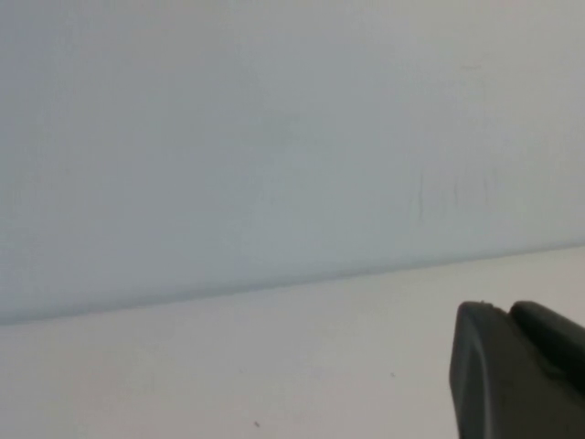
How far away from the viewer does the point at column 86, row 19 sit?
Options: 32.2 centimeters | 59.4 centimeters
59.4 centimeters
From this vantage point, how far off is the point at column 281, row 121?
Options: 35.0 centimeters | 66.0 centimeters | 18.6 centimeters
66.0 centimeters
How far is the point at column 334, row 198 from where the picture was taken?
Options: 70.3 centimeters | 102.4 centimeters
70.3 centimeters
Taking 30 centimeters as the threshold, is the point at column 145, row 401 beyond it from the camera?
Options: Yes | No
Yes
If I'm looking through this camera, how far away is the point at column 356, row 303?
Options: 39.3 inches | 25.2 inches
25.2 inches
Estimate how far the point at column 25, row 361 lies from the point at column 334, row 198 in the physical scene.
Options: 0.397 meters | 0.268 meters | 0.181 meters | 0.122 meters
0.397 meters
